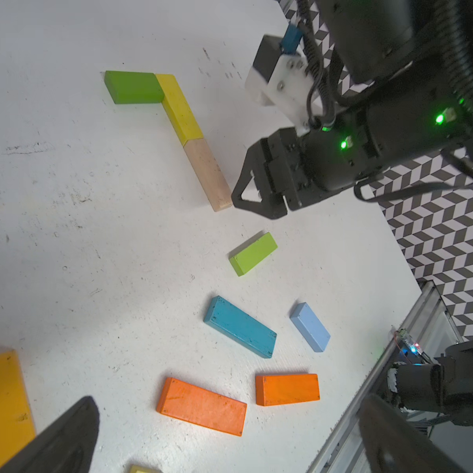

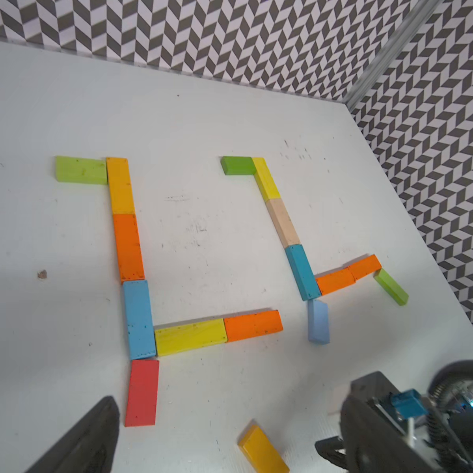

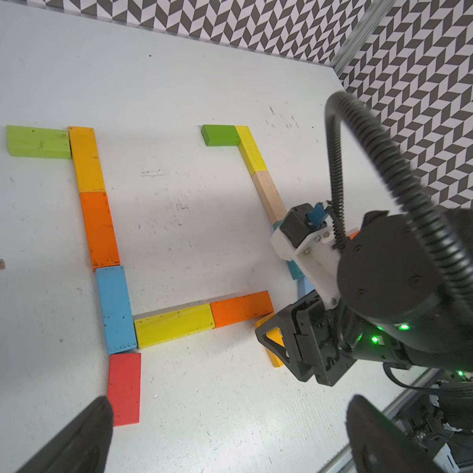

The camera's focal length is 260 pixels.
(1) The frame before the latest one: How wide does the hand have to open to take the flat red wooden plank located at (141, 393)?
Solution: approximately 3.1 cm
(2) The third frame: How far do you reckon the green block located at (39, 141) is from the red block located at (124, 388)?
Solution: approximately 27.9 cm
